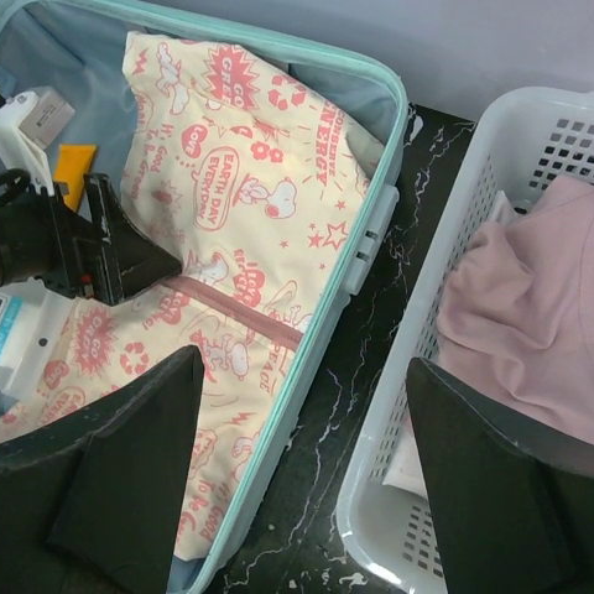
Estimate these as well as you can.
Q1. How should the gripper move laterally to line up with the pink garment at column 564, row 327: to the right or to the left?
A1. Right

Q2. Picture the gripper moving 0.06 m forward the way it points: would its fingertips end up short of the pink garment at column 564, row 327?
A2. Yes

